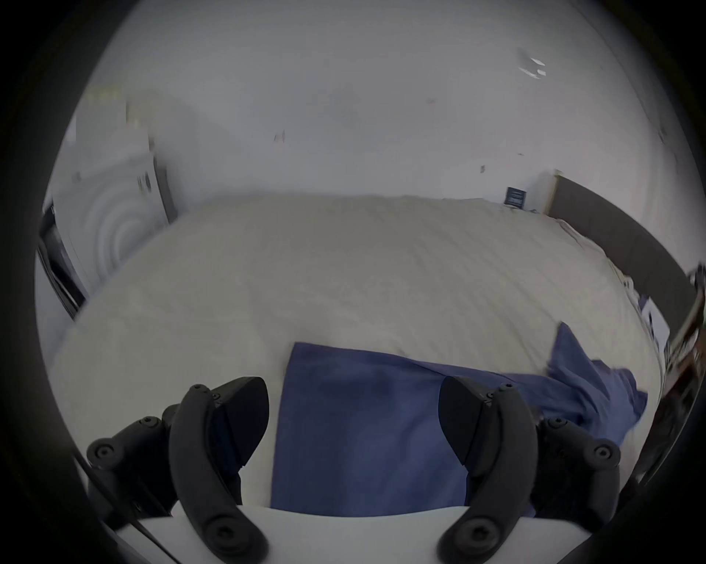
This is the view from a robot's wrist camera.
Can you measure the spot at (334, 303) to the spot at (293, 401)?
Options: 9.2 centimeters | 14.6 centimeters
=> 14.6 centimeters
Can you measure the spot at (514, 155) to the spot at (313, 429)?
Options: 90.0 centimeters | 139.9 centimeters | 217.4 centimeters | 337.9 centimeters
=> 139.9 centimeters
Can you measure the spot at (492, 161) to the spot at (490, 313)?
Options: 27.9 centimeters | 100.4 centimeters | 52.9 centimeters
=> 100.4 centimeters
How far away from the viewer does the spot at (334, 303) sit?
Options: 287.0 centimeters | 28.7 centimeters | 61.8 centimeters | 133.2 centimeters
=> 28.7 centimeters
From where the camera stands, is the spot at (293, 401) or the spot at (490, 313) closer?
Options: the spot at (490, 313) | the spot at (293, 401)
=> the spot at (293, 401)
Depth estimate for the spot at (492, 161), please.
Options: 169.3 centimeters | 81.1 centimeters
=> 81.1 centimeters
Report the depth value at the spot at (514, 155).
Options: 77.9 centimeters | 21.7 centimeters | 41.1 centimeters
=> 77.9 centimeters
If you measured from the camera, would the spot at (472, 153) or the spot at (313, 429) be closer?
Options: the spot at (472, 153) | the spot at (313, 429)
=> the spot at (313, 429)
